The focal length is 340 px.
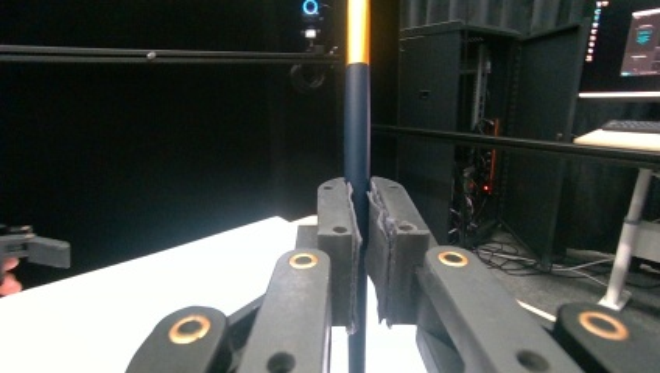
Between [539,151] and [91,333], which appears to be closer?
[91,333]

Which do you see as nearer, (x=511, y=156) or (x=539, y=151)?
(x=539, y=151)

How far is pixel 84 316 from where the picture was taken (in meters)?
0.41

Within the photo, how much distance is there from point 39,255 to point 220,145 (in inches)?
37.93

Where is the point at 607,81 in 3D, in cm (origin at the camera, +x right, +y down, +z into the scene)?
(102.4, -38.6, 123.6)

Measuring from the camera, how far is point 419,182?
5.377 feet

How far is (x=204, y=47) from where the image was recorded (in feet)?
3.77

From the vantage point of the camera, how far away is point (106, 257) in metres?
1.09

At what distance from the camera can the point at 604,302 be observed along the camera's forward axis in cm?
138.8

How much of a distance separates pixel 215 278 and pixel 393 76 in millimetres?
1277

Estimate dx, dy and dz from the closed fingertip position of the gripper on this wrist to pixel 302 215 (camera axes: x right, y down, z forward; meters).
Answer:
(-0.131, 0.126, 1.444)

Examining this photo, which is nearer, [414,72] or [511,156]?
[414,72]

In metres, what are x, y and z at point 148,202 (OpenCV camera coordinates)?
(-0.612, 0.056, 1.141)

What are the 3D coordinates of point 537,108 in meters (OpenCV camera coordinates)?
(0.929, -0.350, 1.499)

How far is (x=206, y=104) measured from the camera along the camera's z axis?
3.916 feet

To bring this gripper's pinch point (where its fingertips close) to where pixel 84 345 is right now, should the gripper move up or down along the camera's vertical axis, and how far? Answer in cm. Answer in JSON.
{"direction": "down", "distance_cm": 16.5}

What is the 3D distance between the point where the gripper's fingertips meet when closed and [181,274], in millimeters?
460

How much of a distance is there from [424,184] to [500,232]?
2.452 feet

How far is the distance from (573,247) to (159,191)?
205.3 cm

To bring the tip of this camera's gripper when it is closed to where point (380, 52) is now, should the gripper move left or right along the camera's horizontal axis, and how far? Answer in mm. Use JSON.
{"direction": "right", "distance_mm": 207}

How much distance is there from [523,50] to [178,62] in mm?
1527

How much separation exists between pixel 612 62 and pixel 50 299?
170.2 cm

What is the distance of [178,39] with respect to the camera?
1095mm

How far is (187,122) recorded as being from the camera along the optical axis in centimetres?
116.5

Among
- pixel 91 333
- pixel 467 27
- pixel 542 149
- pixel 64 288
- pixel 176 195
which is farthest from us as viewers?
pixel 467 27

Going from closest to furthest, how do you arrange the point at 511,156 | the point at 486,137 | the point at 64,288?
the point at 64,288, the point at 486,137, the point at 511,156

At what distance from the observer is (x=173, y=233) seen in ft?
3.99
